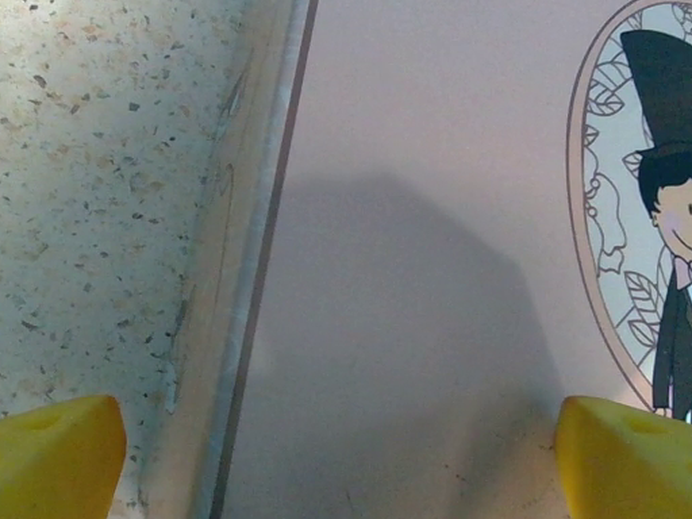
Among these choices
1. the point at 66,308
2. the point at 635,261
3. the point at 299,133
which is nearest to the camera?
the point at 299,133

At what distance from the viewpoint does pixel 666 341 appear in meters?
0.114

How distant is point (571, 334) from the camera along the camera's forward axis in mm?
105

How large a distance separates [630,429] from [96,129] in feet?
0.483

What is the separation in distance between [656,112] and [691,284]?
1.57 inches

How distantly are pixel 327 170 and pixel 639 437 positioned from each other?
2.42 inches

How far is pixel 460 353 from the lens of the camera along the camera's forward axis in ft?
0.312

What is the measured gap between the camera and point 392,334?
0.296 feet

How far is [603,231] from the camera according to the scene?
11.2 cm

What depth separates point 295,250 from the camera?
0.085 metres

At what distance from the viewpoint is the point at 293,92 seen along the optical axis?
8.8cm

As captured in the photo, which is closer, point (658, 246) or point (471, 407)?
point (471, 407)

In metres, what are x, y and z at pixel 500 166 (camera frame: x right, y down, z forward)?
(0.030, -0.018, 0.103)

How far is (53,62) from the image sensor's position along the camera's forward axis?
14.5 centimetres

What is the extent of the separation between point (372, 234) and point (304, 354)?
0.023 metres

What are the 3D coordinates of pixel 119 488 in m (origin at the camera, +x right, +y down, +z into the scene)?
(-0.060, 0.061, 0.139)

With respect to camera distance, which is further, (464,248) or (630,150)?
(630,150)
